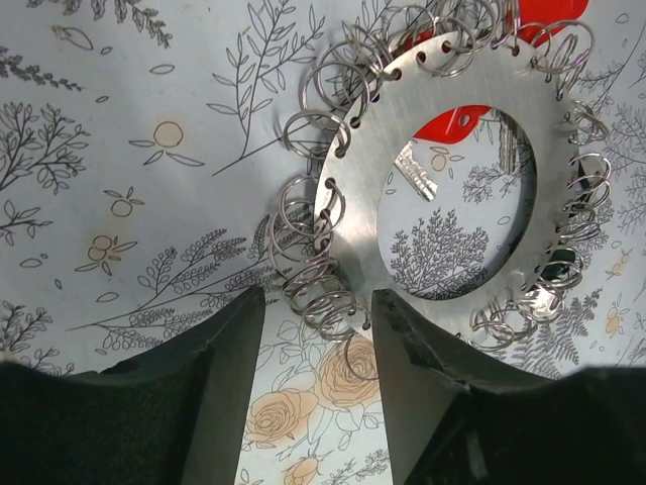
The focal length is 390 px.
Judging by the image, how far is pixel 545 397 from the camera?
41 millimetres

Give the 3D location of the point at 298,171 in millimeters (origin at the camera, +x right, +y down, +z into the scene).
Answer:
(-10, -28, 144)

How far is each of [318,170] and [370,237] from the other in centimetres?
3.6

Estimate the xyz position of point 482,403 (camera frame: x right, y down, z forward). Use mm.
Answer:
(20, 20, 49)

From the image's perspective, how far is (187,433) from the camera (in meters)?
0.069

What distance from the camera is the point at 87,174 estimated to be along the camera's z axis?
4.64 inches

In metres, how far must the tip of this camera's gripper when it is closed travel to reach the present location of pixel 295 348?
0.030

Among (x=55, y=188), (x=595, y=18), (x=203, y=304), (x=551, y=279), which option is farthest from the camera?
(x=551, y=279)

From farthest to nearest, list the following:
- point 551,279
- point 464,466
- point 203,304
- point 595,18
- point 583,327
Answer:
point 583,327 > point 551,279 > point 595,18 > point 203,304 > point 464,466

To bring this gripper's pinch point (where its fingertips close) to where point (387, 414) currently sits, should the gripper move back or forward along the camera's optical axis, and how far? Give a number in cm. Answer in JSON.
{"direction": "back", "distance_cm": 2.8}

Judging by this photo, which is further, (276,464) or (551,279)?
(551,279)

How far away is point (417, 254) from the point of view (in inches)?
6.96

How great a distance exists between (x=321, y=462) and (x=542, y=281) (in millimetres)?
151

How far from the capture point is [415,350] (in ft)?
0.290

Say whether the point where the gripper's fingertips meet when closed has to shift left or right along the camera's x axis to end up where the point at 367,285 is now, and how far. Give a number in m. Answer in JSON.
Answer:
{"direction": "right", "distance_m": 0.022}

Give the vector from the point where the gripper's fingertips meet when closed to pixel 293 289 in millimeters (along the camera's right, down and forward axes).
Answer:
(-9, -2, 7)

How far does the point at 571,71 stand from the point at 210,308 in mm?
193

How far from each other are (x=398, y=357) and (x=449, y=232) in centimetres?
9.4

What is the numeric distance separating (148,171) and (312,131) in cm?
5.7

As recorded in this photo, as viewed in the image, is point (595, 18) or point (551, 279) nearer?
point (595, 18)

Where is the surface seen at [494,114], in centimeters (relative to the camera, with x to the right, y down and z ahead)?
(7.5, -5.9, 17.2)

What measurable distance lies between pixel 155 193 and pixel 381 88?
8.6 centimetres

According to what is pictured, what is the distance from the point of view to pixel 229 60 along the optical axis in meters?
0.124

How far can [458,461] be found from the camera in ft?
0.205

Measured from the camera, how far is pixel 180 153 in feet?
0.415

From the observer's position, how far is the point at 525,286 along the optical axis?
0.211 metres

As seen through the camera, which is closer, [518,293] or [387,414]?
[387,414]
